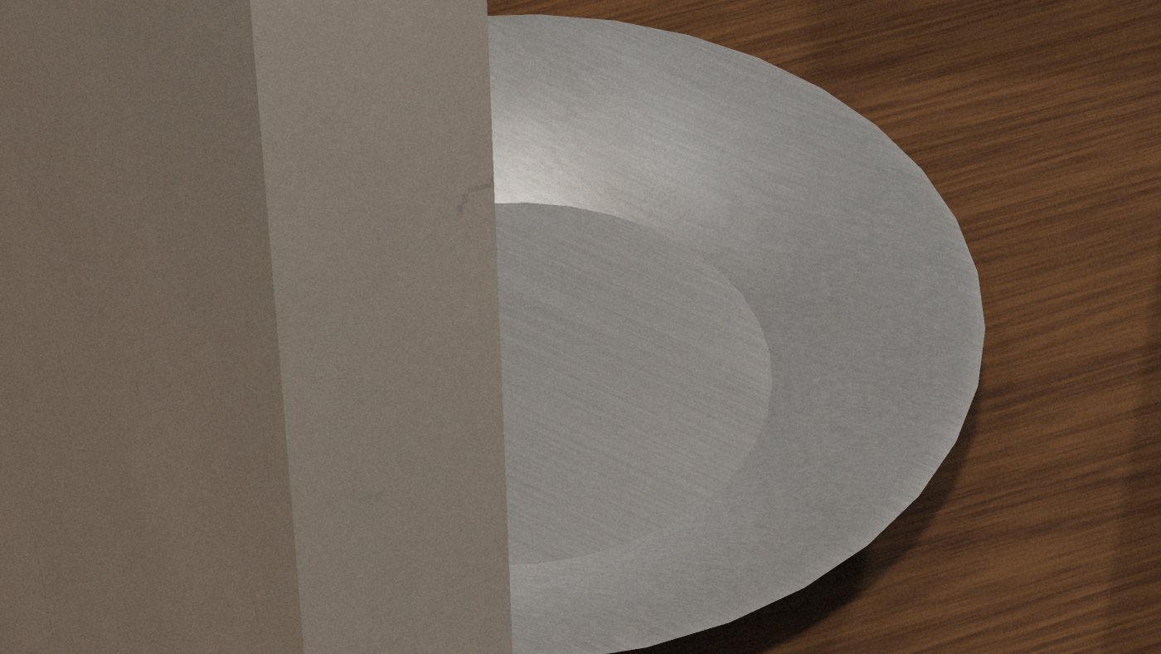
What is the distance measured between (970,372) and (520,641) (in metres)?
0.087

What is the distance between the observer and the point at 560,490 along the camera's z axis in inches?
28.04

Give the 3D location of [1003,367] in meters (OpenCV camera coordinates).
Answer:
(0.066, 0.006, 0.736)

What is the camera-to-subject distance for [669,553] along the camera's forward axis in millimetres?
695

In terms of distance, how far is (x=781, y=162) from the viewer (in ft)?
2.473

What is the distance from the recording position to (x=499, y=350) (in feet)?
1.347

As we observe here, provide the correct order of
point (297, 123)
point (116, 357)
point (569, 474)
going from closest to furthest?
point (297, 123), point (116, 357), point (569, 474)

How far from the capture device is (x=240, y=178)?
397mm

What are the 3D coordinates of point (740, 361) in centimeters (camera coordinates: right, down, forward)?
(2.5, 0.5, 73.3)

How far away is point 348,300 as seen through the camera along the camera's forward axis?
1.313 ft

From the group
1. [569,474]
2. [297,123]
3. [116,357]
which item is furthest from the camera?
[569,474]

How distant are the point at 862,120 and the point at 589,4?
0.070m

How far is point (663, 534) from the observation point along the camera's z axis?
0.703m

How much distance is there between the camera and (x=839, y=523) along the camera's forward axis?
69.0 centimetres

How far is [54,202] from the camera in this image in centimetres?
49.3

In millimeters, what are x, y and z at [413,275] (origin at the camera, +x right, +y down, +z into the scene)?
(-14, -4, 401)

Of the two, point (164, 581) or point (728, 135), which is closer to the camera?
point (164, 581)

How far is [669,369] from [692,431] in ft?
0.047

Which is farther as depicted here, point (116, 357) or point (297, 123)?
point (116, 357)

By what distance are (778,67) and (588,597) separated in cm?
11.9

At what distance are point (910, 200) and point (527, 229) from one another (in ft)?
0.206

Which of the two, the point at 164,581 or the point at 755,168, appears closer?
the point at 164,581
